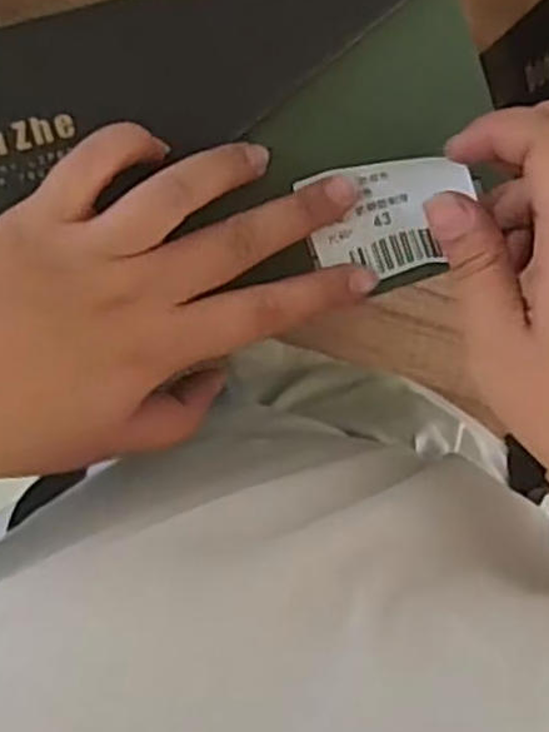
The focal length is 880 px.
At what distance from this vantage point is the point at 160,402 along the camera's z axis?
31.9 centimetres

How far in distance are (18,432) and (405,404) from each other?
0.232 metres

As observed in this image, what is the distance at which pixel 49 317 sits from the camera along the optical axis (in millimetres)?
275

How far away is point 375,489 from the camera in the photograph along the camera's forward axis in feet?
1.050

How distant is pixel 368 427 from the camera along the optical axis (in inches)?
17.03

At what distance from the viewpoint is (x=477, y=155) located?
0.916 feet

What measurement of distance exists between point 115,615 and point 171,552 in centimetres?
2.5

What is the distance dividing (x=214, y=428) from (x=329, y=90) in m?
0.152

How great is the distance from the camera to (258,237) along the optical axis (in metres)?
0.299

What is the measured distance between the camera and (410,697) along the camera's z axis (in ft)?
0.723

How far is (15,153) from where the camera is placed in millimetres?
303

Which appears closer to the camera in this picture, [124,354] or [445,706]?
[445,706]

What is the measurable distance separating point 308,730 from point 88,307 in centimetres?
13.9

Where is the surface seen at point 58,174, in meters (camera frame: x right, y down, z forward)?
(-0.070, -0.062, 0.279)

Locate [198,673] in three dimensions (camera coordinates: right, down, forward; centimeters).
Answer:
(-1.8, 7.1, 21.4)

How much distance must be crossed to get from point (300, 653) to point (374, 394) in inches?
9.91

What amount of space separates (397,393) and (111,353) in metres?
0.224

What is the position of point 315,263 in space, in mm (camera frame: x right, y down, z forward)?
(15, -39, 323)

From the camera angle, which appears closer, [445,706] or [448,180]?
[445,706]

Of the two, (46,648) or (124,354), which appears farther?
(124,354)

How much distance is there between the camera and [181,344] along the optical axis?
29.2 cm
